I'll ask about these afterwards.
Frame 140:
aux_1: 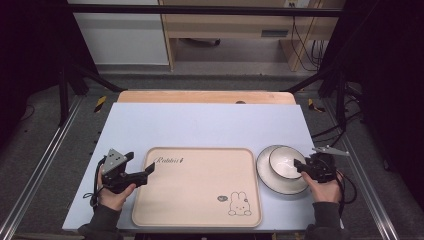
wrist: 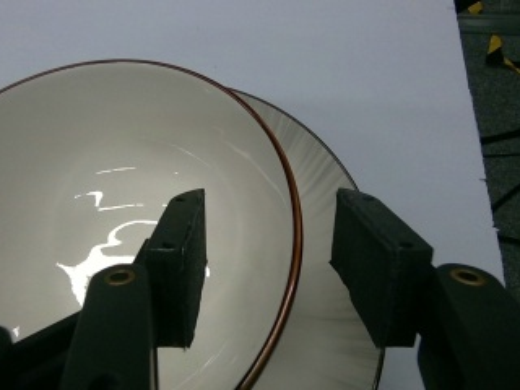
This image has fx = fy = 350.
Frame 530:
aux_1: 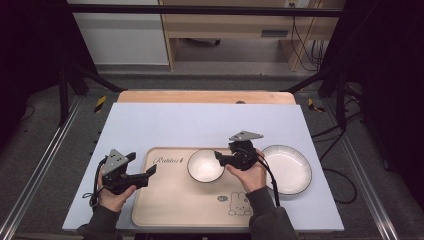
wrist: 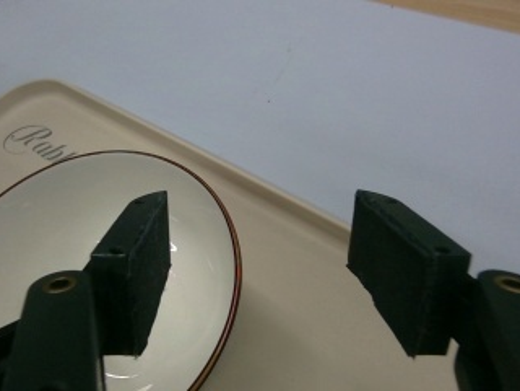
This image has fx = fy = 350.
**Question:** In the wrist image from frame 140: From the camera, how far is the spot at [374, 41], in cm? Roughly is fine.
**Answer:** ~21cm.

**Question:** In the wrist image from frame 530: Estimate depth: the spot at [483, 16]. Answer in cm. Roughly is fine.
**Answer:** ~32cm.

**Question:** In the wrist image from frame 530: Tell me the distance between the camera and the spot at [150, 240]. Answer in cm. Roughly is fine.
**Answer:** ~8cm.

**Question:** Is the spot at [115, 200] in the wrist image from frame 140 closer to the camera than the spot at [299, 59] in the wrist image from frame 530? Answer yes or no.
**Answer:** Yes.

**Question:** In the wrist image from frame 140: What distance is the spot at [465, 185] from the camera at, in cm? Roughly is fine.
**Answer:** ~17cm.

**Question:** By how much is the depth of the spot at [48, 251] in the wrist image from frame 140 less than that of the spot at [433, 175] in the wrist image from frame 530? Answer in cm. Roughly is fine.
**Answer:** 7cm.

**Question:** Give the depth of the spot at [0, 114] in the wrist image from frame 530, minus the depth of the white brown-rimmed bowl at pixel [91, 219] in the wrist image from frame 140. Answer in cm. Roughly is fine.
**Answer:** 11cm.

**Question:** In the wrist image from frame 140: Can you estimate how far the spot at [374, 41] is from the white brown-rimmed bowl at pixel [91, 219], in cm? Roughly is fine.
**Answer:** ~18cm.

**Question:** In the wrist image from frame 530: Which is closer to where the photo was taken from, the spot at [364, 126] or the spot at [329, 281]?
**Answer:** The spot at [329, 281].

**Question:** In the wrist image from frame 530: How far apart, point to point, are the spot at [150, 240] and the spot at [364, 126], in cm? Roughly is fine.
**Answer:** ~19cm.

